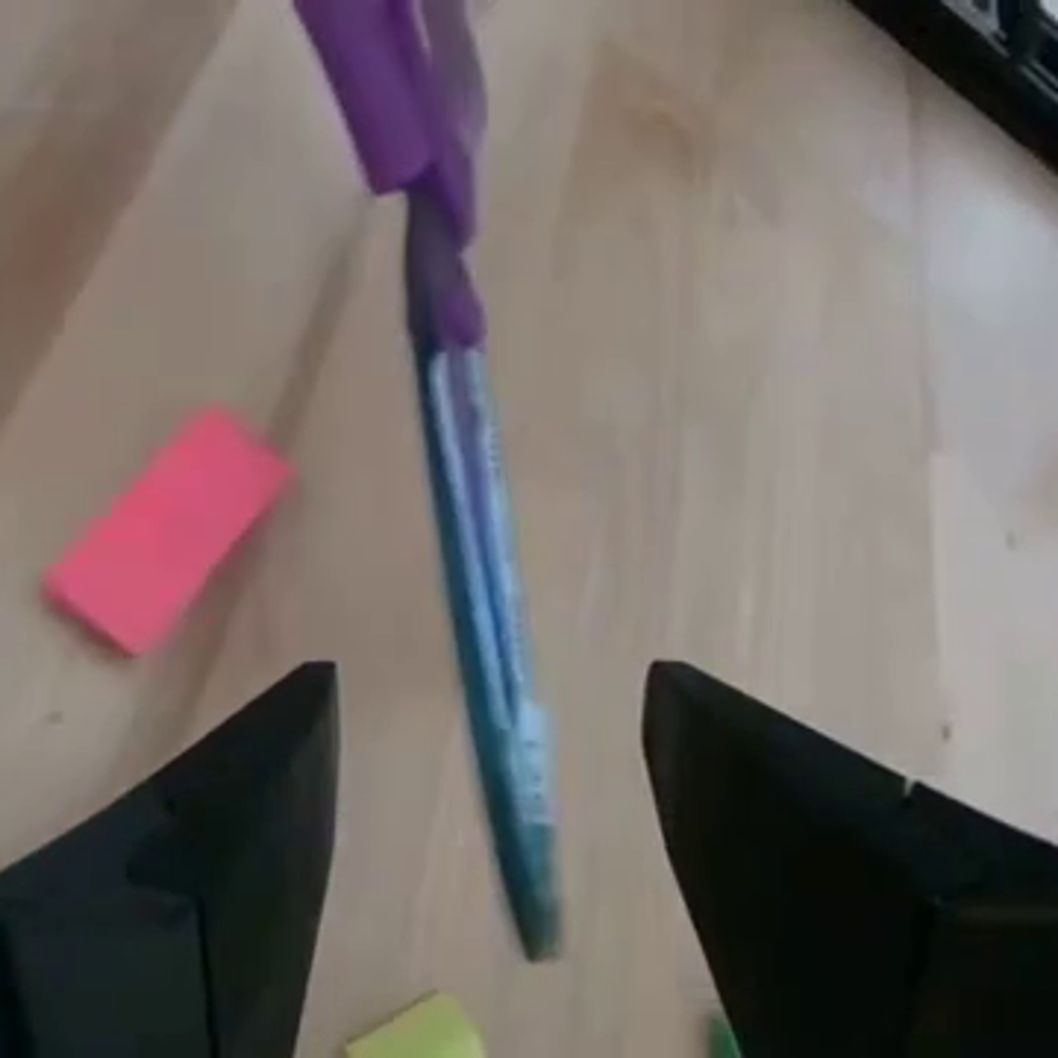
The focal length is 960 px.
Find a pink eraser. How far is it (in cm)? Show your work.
Pixel: (166, 527)
Endpoints: (124, 491), (214, 571)
Size in pixels = √((214 − 124)² + (571 − 491)²) = 120 px
Real size ≈ 2.0 cm
Distance = focal length × real size ÷ size in pixels = 960 × 2.0 ÷ 120 = 16.0 cm
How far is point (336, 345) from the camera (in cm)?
19.6
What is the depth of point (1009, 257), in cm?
36.5
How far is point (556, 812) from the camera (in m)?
0.181
